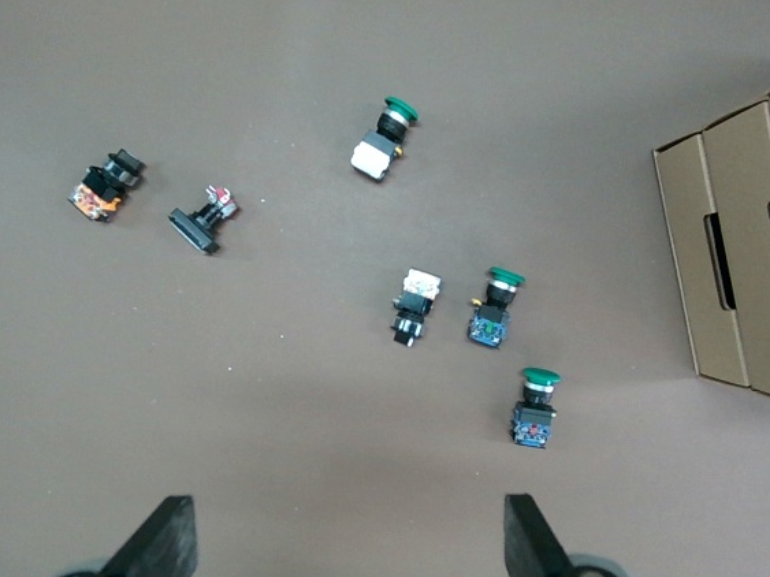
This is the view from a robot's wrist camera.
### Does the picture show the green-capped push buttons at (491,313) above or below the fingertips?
above

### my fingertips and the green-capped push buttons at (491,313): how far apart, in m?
0.40

